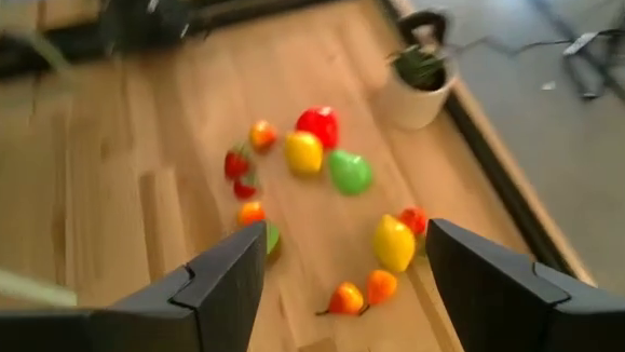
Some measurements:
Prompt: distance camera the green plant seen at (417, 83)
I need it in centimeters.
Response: Roughly 40.4 centimetres

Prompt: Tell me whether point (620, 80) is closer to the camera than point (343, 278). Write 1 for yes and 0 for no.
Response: 0

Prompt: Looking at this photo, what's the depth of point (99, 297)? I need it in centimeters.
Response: Roughly 37.6 centimetres

